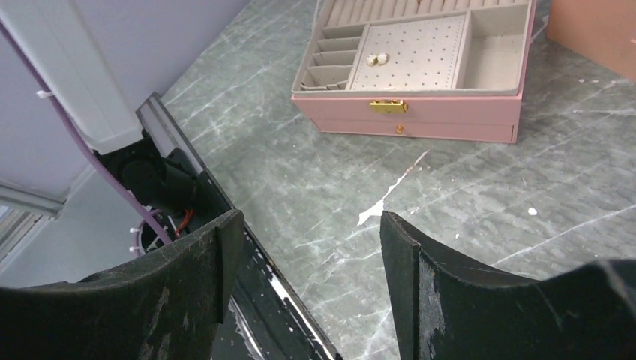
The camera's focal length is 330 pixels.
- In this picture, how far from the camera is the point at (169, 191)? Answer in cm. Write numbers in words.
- Forty-three centimetres
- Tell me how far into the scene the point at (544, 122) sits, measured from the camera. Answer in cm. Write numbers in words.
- Thirty-two centimetres
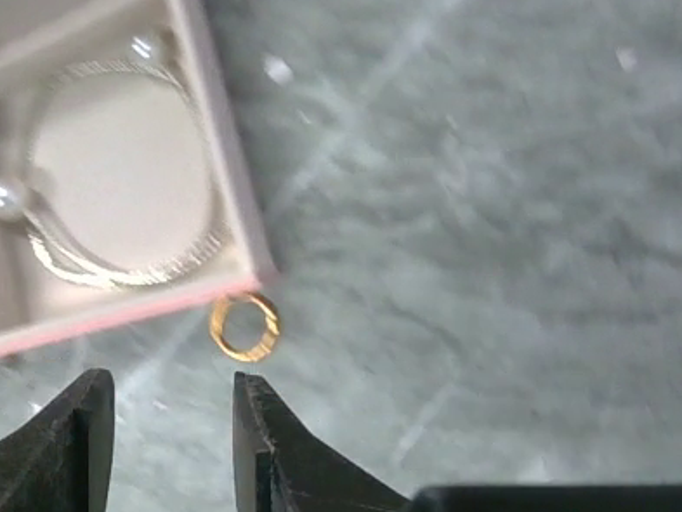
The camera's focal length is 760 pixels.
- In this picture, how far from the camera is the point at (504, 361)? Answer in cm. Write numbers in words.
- Twenty-three centimetres
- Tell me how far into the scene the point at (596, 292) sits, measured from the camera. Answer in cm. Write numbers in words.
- Twenty-three centimetres
